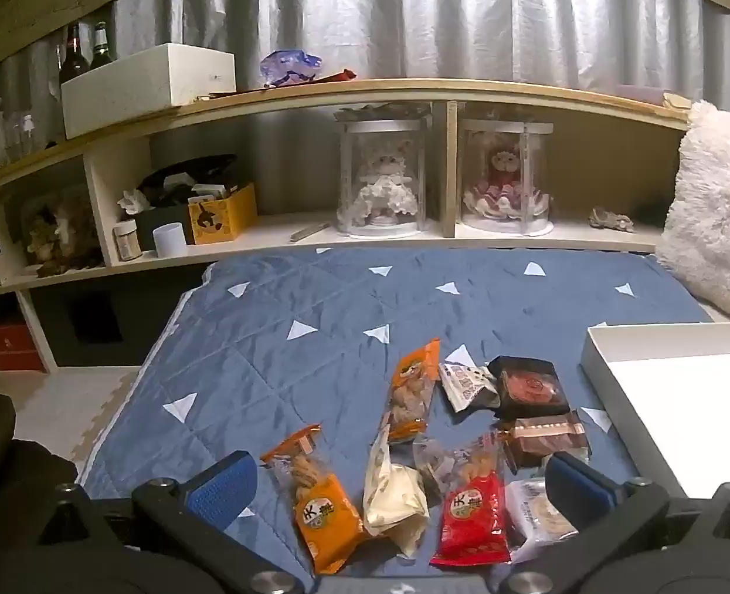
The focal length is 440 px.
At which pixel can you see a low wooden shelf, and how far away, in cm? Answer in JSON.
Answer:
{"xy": [402, 89], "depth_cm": 66.2}

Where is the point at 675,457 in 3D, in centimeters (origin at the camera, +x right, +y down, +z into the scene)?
(30.6, 15.0, 33.2)

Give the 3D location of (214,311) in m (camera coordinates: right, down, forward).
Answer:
(-0.213, 0.017, 0.596)

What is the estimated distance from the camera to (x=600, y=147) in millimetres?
908

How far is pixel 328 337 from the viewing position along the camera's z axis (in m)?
0.534

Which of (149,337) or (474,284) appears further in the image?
(149,337)

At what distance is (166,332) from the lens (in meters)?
0.576

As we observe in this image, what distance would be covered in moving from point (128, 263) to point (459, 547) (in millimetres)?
830

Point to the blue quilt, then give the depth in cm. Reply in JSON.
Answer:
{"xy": [284, 348], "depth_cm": 51.6}

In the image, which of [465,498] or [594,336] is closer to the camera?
[465,498]

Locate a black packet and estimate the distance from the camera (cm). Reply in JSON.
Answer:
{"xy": [529, 386], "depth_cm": 41.7}

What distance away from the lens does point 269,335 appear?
0.541 metres

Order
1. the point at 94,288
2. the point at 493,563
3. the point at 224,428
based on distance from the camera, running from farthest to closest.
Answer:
the point at 94,288
the point at 224,428
the point at 493,563

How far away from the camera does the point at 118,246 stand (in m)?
0.830

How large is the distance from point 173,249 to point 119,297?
0.631ft

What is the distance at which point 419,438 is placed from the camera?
1.186ft

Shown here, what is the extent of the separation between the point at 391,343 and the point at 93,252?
755mm

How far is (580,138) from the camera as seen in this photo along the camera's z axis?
90.6 centimetres

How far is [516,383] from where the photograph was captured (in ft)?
1.376

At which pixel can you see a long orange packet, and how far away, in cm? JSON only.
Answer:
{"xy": [411, 394], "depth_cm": 41.2}

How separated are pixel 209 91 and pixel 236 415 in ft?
2.180
